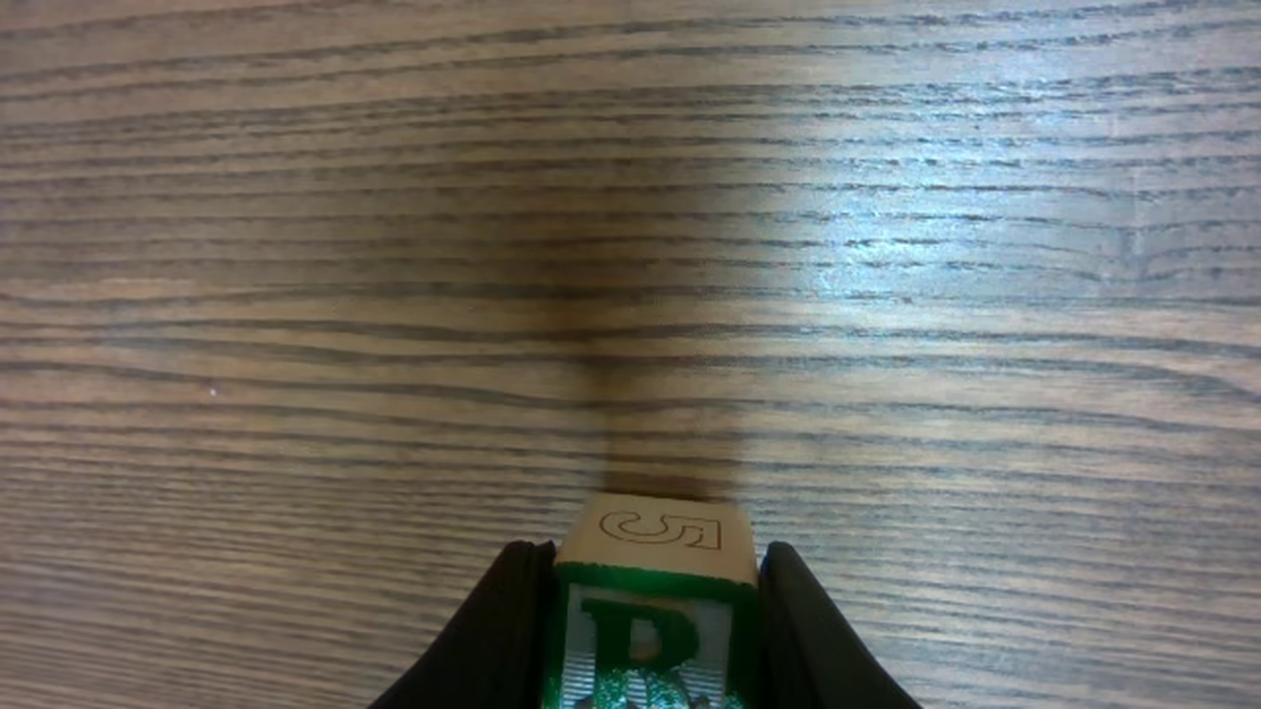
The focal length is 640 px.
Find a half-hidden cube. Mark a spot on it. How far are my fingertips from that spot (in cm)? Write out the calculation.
Where the fingertips would meet: pixel (625, 582), depth: about 9.5 cm
Half-hidden cube: pixel (655, 619), depth: about 8.6 cm
Ahead = object depth - fingertip depth = 8.6 - 9.5 = -0.9 cm
Right of the fingertips: about 0.4 cm
Down from the fingertips: about 0.2 cm
Straight-line distance = sqrt(ahead^2 + right^2 + down^2) = sqrt((-0.9)^2 + 0.4^2 + 0.2^2) = 1.0 cm
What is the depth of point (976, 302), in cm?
11.9
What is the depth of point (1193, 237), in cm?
11.2
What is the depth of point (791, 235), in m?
0.12
